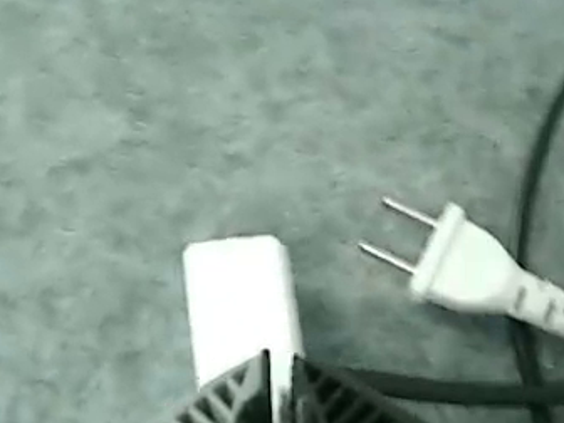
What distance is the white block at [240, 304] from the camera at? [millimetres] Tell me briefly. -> I'd say 158 millimetres.
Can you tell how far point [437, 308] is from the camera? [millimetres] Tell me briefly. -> Around 182 millimetres.
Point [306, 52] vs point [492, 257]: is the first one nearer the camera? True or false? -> false
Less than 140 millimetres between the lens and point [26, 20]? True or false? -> false
